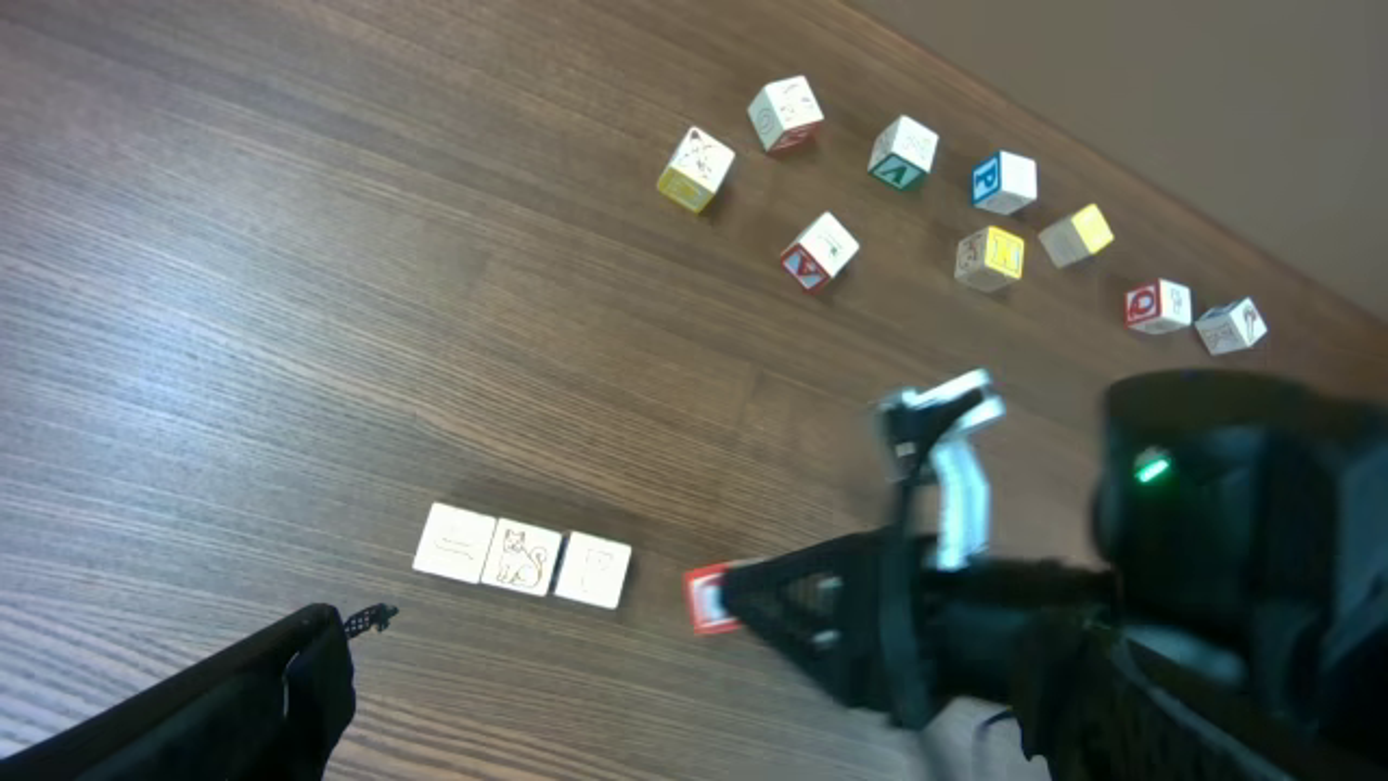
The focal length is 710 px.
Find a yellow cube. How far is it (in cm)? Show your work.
Location: (990, 250)
Opposite edges: (958, 249), (1022, 270)
Size in the image = √((1022 - 958)² + (270 - 249)²) = 67 px
Physical size ≈ 4.2 cm
Depth = focal length · physical size / size in the image = 710 · 4.2 / 67 = 44.5 cm
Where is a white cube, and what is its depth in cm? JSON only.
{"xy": [1230, 326], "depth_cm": 52.7}
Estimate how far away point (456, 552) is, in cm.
31.2
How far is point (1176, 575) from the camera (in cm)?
20.4
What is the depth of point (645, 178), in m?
0.411
